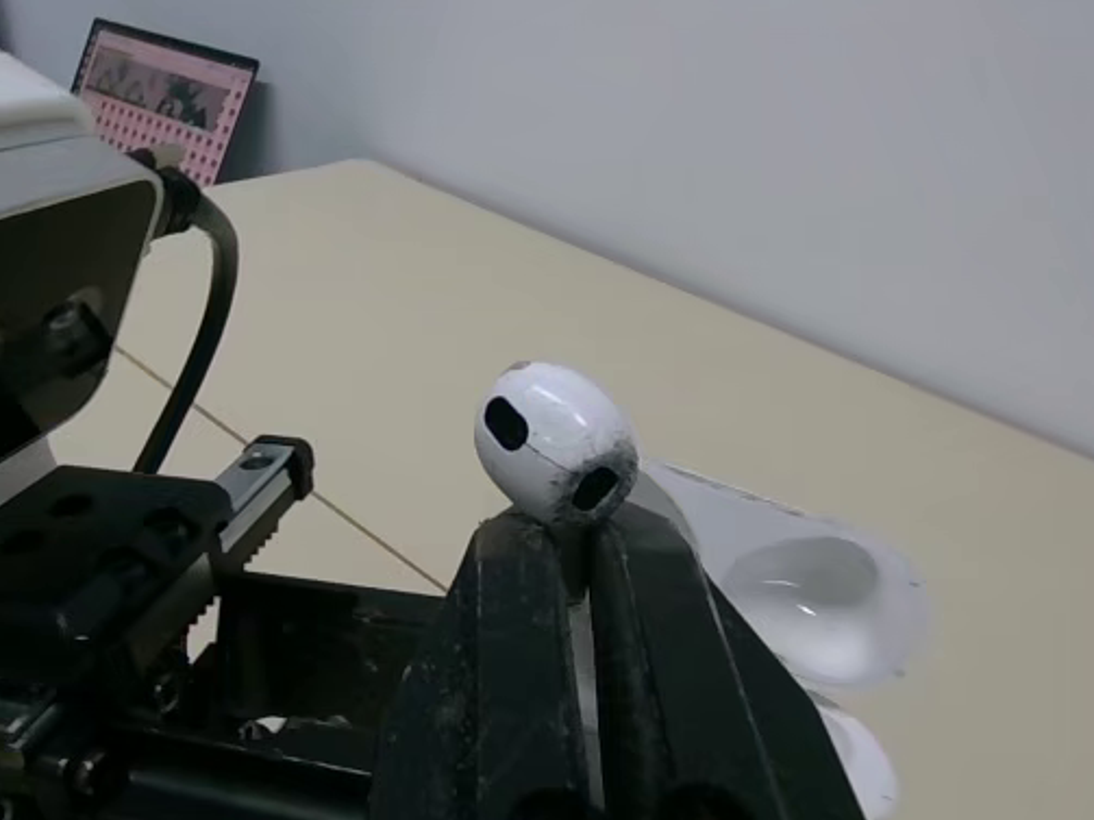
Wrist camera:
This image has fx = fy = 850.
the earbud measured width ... 0.018 meters
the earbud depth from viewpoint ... 0.087 meters
